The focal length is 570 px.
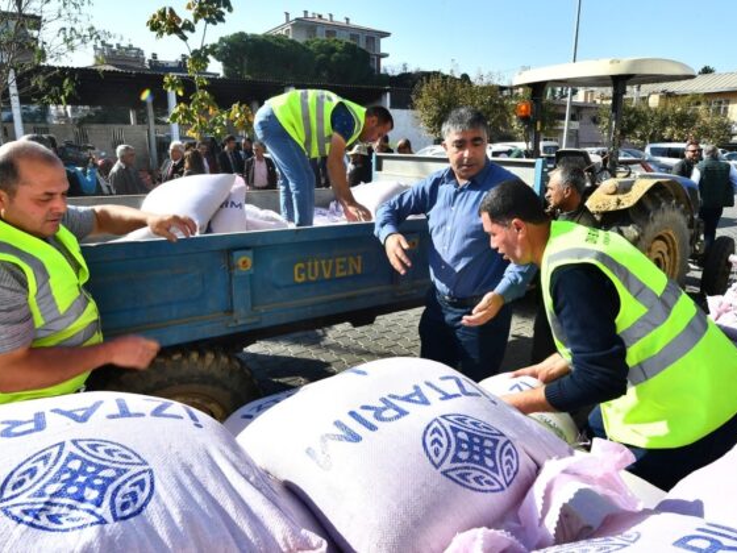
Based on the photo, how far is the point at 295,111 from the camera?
360 centimetres

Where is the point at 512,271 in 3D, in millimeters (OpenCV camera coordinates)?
(621, -20, 2452)

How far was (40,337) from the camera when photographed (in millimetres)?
1853

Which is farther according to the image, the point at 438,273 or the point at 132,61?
the point at 132,61

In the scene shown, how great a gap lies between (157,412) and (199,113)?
640cm

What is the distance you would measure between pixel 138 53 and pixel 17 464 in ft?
175

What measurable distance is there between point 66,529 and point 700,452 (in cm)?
182

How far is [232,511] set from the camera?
118cm

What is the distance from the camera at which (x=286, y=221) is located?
11.9 feet

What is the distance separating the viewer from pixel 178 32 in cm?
633

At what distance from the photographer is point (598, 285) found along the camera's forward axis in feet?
5.48

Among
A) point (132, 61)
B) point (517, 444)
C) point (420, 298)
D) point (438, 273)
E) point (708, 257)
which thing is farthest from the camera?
point (132, 61)

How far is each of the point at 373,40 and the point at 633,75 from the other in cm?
7937

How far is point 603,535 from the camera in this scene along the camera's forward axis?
1.23m

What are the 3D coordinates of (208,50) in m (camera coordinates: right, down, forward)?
(-1.88, -2.66, 6.78)

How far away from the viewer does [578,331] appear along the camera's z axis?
1703 mm

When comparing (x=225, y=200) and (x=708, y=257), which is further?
(x=708, y=257)

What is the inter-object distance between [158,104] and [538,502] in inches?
1093

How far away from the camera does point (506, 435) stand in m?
1.49

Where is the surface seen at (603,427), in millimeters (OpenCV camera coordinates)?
(904, 579, 2183)

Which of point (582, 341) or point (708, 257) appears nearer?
point (582, 341)

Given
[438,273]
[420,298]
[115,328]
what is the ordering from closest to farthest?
[115,328] < [438,273] < [420,298]

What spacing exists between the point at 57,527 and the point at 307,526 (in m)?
0.52
